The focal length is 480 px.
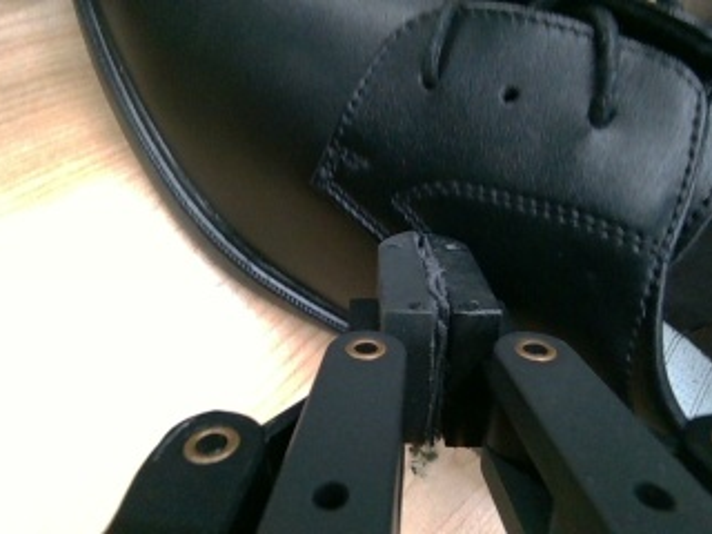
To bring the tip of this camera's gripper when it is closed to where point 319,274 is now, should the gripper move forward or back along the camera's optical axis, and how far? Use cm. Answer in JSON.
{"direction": "forward", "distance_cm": 2.1}

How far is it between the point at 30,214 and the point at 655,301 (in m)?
0.16

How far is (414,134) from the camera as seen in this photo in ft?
0.34

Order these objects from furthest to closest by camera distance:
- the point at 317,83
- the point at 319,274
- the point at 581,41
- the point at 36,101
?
the point at 36,101 → the point at 319,274 → the point at 317,83 → the point at 581,41

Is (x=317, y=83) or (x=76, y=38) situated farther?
(x=76, y=38)

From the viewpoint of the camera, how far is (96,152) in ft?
0.51

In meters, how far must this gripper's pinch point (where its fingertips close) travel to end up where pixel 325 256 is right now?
0.02

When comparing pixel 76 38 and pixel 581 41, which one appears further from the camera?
pixel 76 38

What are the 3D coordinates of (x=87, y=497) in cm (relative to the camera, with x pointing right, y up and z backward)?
(-7.0, -6.1, -12.9)

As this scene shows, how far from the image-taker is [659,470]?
50mm

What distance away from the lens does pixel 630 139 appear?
87 mm

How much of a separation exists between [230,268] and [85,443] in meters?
0.06

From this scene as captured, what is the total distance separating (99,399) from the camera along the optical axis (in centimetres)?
13.6

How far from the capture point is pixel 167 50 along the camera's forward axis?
128mm

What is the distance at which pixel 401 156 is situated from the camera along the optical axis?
10.1 centimetres

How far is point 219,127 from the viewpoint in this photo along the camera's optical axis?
0.13 meters

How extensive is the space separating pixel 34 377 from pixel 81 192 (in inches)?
2.21

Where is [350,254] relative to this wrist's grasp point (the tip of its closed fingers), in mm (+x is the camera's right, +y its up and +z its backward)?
(-15, 5, -1)

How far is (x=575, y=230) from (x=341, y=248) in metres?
0.05

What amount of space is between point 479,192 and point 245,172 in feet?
0.22

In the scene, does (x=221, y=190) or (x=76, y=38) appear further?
(x=76, y=38)

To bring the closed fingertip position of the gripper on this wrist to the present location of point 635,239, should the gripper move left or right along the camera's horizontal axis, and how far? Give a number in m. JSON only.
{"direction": "right", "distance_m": 0.034}

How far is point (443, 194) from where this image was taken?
89 millimetres

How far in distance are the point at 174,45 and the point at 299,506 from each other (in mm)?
120

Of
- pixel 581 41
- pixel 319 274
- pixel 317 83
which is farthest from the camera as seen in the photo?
pixel 319 274

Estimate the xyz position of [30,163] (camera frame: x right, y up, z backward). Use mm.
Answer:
(-99, 32, -150)

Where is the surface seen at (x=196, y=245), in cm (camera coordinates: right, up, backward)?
(-5.1, 0.7, -15.6)
